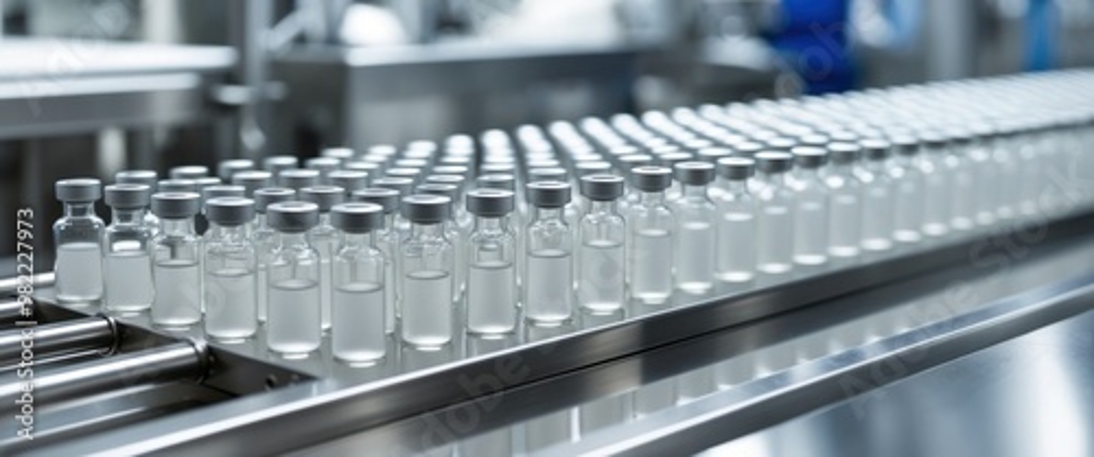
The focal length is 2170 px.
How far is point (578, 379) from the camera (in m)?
0.747
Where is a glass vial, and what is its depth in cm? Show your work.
Position in the image: (359, 285)
Opposite edges: (357, 204), (359, 361)
Size in pixels = √((359 − 357)² + (361 − 204)²) = 157 px
Actual size ≈ 5.2 cm
Depth = focal length × actual size ÷ size in pixels = 2170 × 5.2 ÷ 157 = 71.9 cm
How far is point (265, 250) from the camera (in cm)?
74.2
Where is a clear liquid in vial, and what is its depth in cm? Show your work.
Position in the image: (359, 322)
Opposite edges: (357, 361), (359, 283)
Size in pixels = √((359 − 357)² + (361 − 283)²) = 78 px
Actual size ≈ 2.6 cm
Depth = focal length × actual size ÷ size in pixels = 2170 × 2.6 ÷ 78 = 72.3 cm
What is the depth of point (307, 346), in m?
0.722
